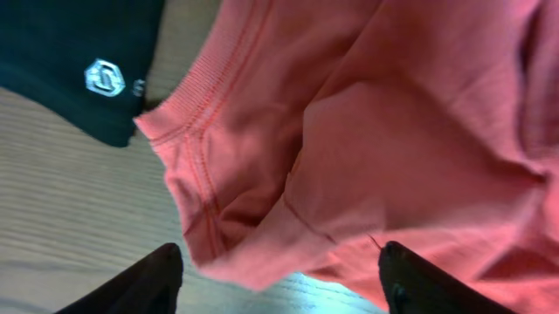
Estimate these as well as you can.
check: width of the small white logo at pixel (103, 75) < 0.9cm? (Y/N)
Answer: N
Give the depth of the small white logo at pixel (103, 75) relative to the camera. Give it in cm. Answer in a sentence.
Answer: It's 14.0cm away.
